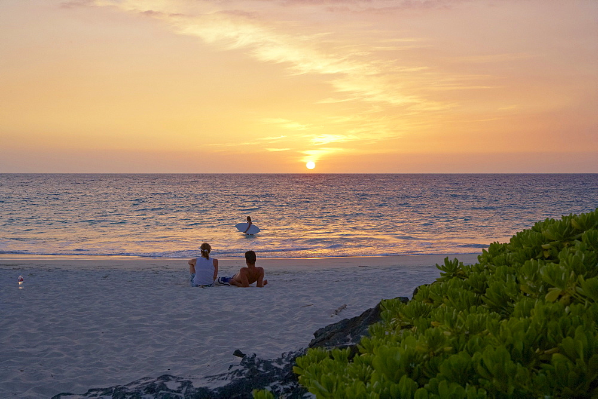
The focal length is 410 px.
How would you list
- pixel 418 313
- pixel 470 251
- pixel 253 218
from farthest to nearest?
pixel 253 218
pixel 470 251
pixel 418 313

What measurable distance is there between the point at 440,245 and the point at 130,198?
45985 mm

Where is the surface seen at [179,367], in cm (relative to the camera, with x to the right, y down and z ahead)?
(-163, 229, 558)

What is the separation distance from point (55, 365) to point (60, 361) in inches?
3.9

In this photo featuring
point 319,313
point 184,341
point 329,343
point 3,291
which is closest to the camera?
point 329,343

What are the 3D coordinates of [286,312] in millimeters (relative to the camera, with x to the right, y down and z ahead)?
(-236, 2178, 7863)

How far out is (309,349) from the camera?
2135 millimetres

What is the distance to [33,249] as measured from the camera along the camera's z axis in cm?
1780

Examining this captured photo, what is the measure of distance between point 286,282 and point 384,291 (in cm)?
263

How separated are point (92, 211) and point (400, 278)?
33.4 m

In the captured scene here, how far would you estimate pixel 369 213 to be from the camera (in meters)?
37.6

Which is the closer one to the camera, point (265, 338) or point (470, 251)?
point (265, 338)

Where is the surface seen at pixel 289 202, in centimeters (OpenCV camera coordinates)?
(-122, 41, 5056)

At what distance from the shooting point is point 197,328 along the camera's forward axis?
7.01 m

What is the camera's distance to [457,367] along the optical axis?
134 cm

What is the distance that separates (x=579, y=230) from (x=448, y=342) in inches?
51.2

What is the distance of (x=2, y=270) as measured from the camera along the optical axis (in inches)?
473

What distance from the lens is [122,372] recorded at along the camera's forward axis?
543cm

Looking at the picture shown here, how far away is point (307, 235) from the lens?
77.5 ft

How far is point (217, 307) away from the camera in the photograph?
26.8ft

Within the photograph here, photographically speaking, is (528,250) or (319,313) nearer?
(528,250)

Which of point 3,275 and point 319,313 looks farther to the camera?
point 3,275

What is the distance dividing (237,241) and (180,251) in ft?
13.0
